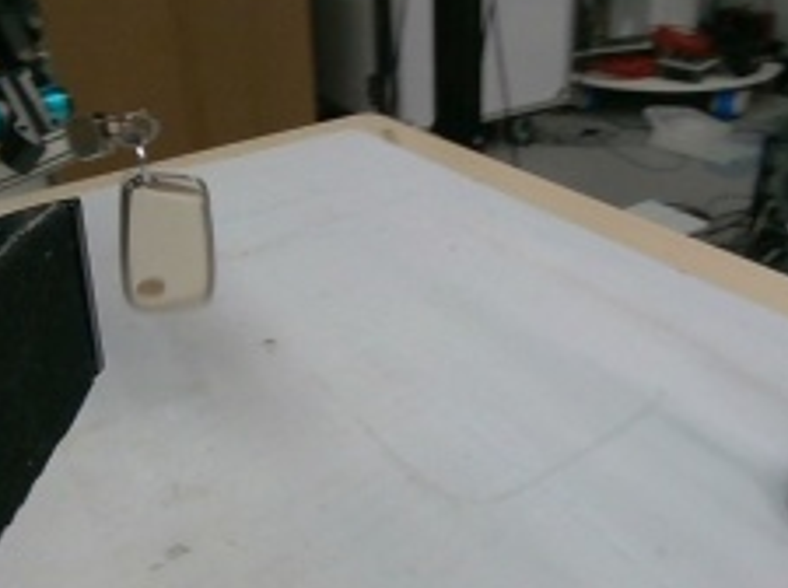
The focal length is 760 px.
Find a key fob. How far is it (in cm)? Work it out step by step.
Location: (166, 197)
Edges: (125, 243), (212, 238)
Apparent size = sqrt((212 - 125)^2 + (243 - 238)^2) = 87 px
Real size ≈ 3.5 cm
Distance from the camera = focal length * real size / apparent size = 760 * 3.5 / 87 = 30.6 cm
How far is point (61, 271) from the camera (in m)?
0.085
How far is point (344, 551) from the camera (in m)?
0.295
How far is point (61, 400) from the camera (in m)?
0.082
